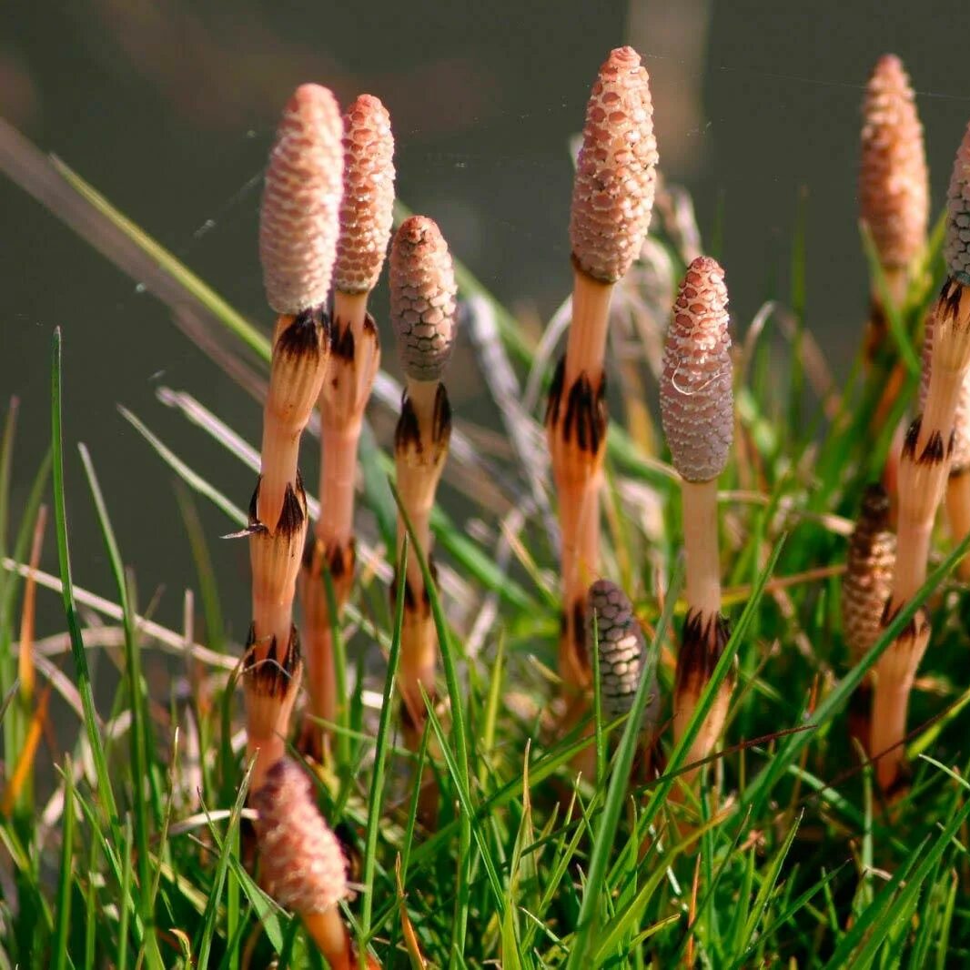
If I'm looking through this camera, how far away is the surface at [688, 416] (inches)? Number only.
12.5

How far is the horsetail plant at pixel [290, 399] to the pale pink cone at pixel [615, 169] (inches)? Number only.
2.1

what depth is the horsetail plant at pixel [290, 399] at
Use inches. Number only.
12.2

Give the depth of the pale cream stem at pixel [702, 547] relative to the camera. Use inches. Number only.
13.3

